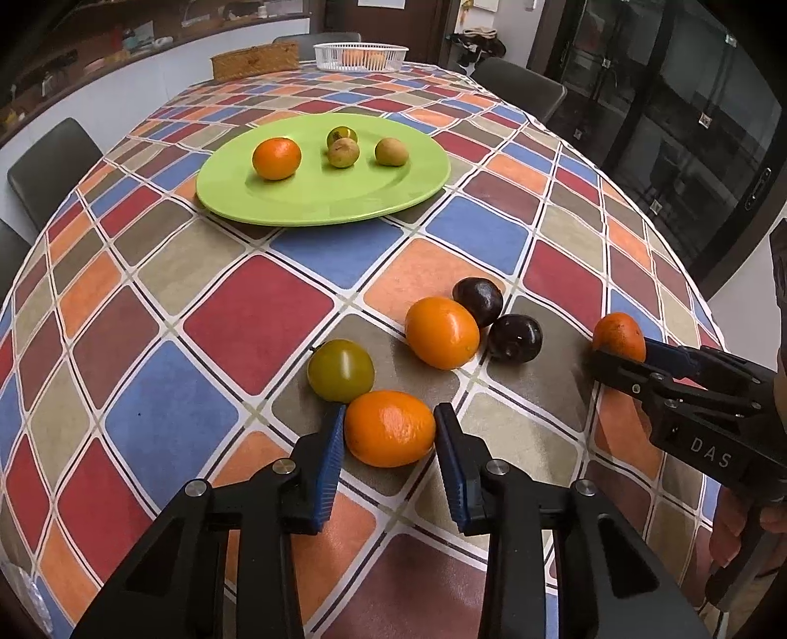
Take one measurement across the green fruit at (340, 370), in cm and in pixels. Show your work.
Real size ~ 2.8 cm
Edge pixels: (311, 387), (369, 354)
Apparent size = sqrt((369 - 311)**2 + (387 - 354)**2) = 67 px
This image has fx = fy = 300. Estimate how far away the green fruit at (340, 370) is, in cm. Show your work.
Distance from the camera = focal length * real size / apparent size = 300 * 2.8 / 67 = 12.5 cm
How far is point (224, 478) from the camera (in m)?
0.107
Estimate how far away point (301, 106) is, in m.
0.345
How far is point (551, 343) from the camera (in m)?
0.164
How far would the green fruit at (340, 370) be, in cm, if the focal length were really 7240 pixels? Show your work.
Distance from the camera = focal length * real size / apparent size = 7240 * 2.8 / 67 = 302.6 cm
